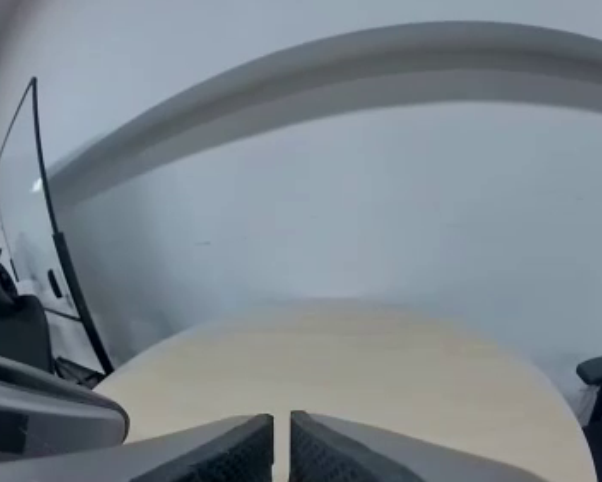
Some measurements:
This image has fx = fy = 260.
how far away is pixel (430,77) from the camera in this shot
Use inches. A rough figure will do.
26
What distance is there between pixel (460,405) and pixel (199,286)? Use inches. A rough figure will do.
39
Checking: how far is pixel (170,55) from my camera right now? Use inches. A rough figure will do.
29
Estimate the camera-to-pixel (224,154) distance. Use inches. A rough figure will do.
35
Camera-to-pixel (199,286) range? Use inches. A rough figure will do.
41
